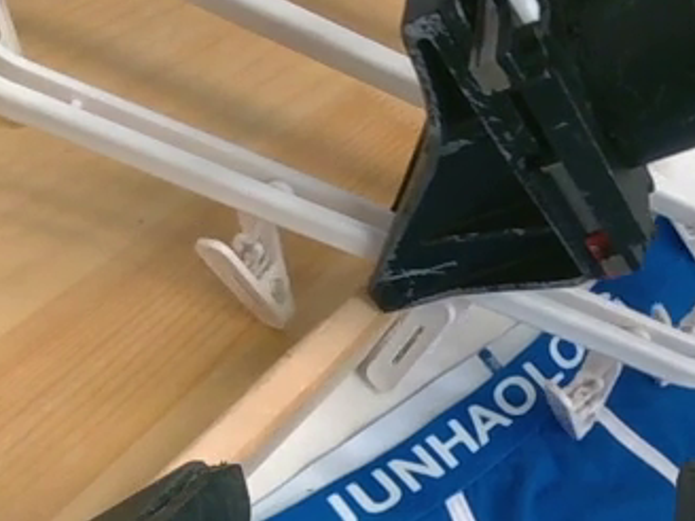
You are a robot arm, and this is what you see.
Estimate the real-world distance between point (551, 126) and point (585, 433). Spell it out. Nineteen centimetres.
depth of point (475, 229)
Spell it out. Twenty-nine centimetres.
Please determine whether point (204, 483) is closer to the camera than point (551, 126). Yes.
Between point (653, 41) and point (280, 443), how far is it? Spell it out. Eighteen centimetres.
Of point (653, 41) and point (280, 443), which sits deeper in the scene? Point (280, 443).
